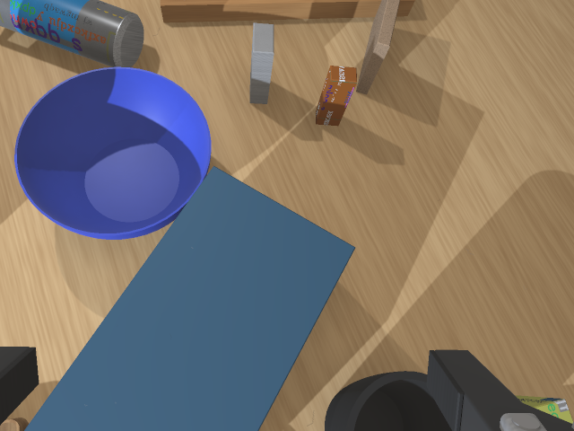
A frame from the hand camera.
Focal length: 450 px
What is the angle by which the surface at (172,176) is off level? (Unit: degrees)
0

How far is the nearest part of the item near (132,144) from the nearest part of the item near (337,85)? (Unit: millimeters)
109

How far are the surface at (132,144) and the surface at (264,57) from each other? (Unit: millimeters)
145

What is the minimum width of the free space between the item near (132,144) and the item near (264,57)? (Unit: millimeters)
63

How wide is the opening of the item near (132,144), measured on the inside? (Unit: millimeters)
141

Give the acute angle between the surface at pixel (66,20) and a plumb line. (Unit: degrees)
55

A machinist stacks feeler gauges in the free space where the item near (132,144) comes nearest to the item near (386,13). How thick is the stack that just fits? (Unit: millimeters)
166

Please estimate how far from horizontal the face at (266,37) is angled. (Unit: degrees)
0

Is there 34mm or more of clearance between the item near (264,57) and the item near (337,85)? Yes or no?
yes

